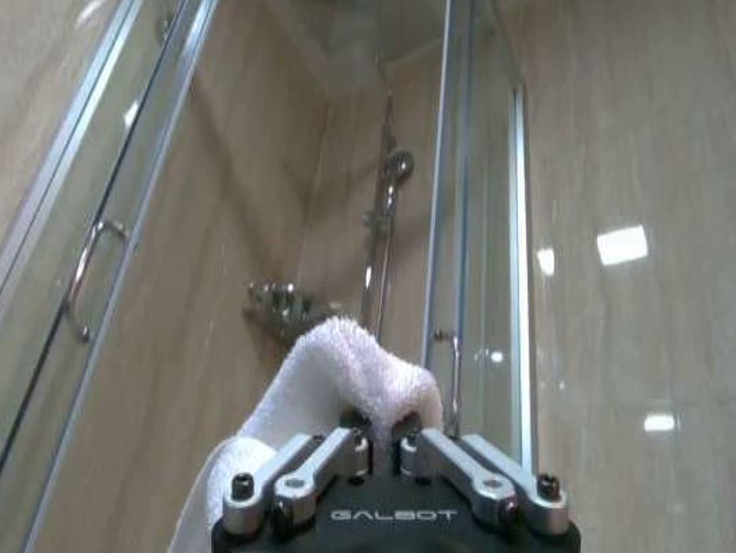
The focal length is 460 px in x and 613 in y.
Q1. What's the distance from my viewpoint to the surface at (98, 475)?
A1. 103.1 cm

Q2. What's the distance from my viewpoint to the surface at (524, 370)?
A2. 95.7 cm

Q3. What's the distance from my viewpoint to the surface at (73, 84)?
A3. 110.0 cm

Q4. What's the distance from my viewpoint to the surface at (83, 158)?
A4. 106.0 cm

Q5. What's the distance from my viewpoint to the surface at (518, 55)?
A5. 151.0 cm

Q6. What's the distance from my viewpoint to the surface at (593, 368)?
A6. 99.2 cm

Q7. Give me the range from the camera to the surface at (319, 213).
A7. 177.6 cm

